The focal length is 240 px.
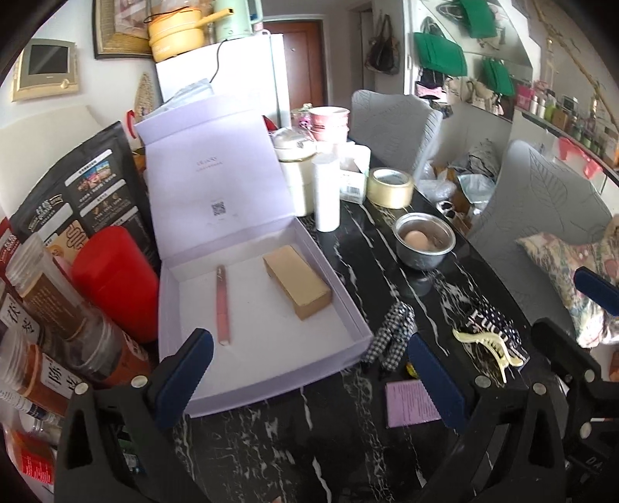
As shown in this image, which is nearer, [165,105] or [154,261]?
[154,261]

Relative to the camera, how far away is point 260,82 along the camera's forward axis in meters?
0.719

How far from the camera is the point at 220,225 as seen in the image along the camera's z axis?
0.332 meters

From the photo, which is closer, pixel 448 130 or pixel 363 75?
pixel 448 130

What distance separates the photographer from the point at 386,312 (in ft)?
0.973

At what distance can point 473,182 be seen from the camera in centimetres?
138.4

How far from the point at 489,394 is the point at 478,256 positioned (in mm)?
391

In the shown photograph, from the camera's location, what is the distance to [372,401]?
0.219 metres

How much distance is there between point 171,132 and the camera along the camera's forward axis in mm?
324

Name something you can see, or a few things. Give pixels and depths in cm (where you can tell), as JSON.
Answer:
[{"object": "gold block", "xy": [298, 280], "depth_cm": 29.1}, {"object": "black bag", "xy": [89, 189]}, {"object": "lilac card", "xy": [410, 399], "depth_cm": 20.1}, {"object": "red canister", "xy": [112, 279], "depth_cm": 19.7}, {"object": "pink pen", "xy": [221, 309], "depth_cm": 29.9}, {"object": "checked hair tie", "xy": [390, 340]}]

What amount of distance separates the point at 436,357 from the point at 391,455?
18.7 centimetres

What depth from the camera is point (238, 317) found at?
0.302 m

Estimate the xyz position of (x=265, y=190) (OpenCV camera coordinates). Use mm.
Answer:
(-65, -109, 349)

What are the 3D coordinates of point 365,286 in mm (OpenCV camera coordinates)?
(80, 35, 329)

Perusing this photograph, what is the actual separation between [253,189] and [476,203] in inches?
62.71

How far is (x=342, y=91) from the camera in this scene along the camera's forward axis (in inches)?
103.51

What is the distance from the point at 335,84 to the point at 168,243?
351.5 centimetres

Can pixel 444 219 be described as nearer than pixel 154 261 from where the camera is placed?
No
